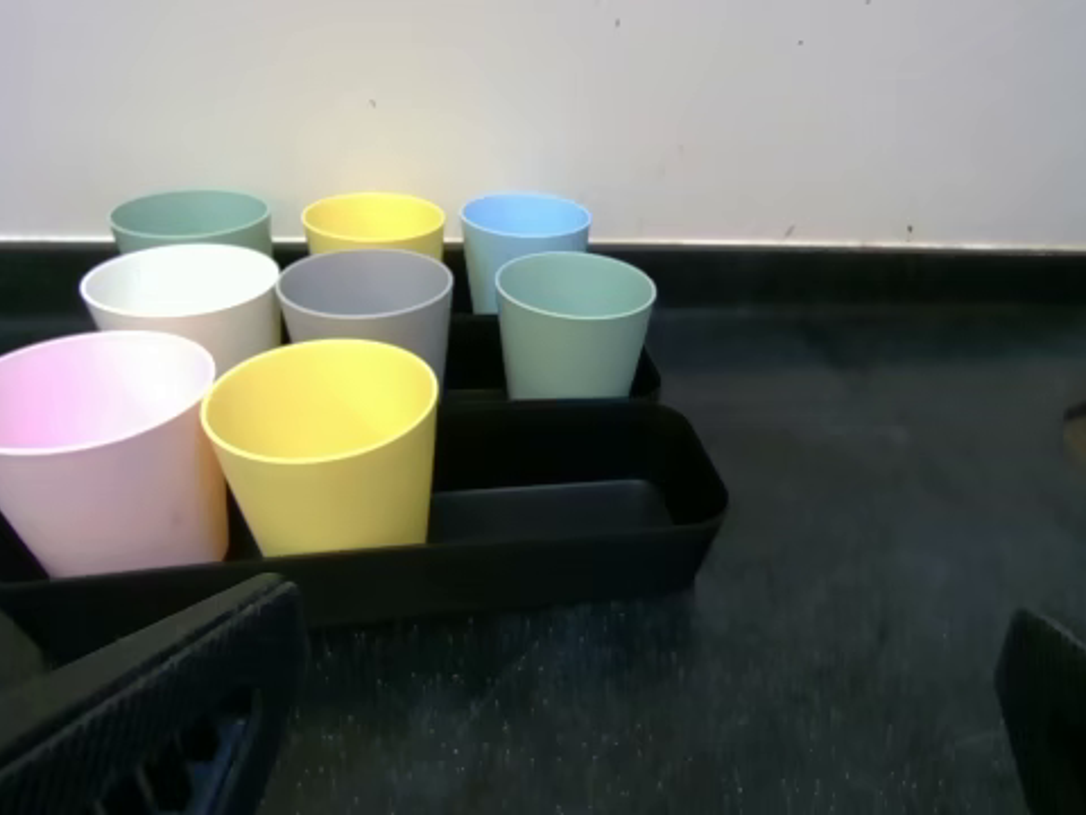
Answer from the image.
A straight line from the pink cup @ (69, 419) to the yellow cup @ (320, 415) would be 8 centimetres long.
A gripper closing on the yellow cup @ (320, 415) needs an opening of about 6 centimetres.
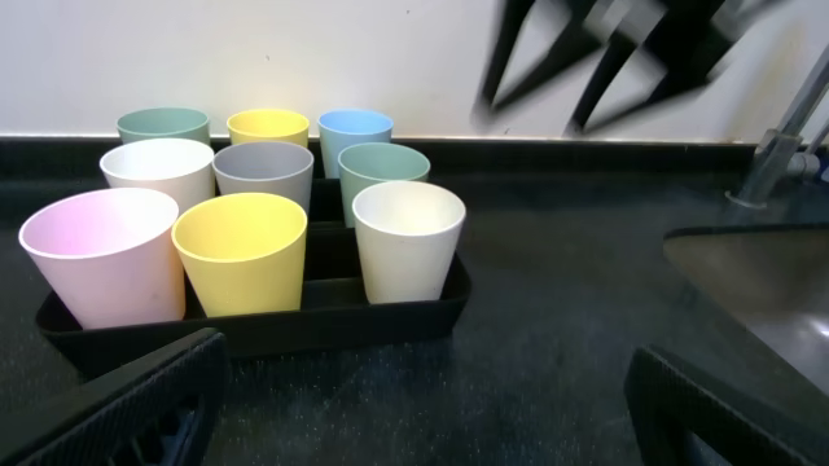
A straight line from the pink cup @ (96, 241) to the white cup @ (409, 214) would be 20 centimetres long.
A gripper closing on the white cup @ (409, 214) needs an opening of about 6 centimetres.
